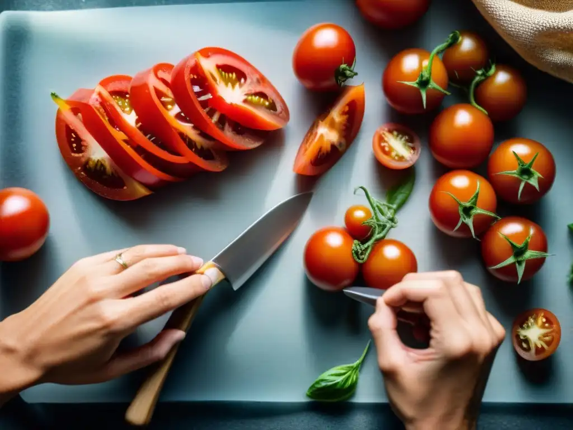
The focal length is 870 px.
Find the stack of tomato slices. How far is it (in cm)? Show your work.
Location: (165, 123)
Edges: (61, 150), (277, 92)
Apparent span = sqrt((277 - 61)^2 + (150 - 92)^2) = 224 px
Physical span: about 18.6 cm
Depth = focal length * physical span / apparent span = 870 * 18.6 / 224 = 72.2 cm
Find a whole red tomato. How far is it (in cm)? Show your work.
Location: (462, 204)
Edges: (436, 182), (488, 225)
Apparent span = sqrt((488 - 436)^2 + (225 - 182)^2) = 67 px
Physical span: about 5.6 cm
Depth = focal length * physical span / apparent span = 870 * 5.6 / 67 = 72.7 cm
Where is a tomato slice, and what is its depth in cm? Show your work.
Location: (91, 153)
Edges: (60, 99), (122, 199)
Apparent span = sqrt((122 - 60)^2 + (199 - 99)^2) = 118 px
Physical span: about 9.9 cm
Depth = focal length * physical span / apparent span = 870 * 9.9 / 118 = 73.0 cm
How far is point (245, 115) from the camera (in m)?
0.713
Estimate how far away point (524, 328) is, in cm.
71.9
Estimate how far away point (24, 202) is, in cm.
71.3
